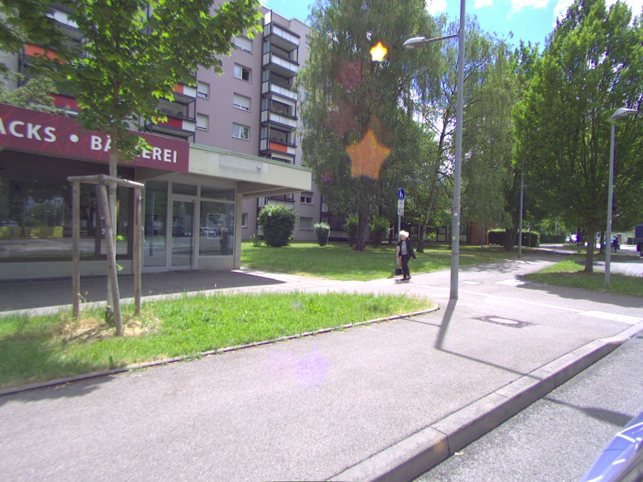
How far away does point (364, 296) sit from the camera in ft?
26.6

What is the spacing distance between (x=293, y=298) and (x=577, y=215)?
42.2 ft

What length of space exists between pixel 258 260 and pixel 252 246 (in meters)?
9.36

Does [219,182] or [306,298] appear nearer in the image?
[306,298]

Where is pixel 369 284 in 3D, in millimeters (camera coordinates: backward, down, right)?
(-11307, 1166, 1351)

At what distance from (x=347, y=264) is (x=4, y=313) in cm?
1129

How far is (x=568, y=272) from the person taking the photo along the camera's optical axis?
49.2 ft

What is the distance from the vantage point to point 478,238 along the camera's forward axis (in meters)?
44.3

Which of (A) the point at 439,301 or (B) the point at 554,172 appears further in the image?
(B) the point at 554,172

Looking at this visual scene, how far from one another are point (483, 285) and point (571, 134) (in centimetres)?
852

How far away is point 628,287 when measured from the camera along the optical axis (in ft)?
37.6

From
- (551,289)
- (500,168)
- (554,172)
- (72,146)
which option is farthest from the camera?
(500,168)

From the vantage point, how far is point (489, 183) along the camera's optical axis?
22.2 m

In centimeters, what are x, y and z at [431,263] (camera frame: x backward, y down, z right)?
(-1761, 93, 477)

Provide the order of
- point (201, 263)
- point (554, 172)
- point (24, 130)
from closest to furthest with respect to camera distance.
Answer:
point (24, 130) → point (201, 263) → point (554, 172)

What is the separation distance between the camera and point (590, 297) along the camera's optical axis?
33.5ft

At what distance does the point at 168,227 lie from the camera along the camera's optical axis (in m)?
12.4

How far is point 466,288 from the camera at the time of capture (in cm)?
1056

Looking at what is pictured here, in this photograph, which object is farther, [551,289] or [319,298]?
[551,289]

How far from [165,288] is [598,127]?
14.0 m

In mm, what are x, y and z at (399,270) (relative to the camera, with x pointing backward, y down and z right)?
(-13115, 935, 2526)

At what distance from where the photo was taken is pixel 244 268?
14233 millimetres

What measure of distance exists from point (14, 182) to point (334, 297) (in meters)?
14.5
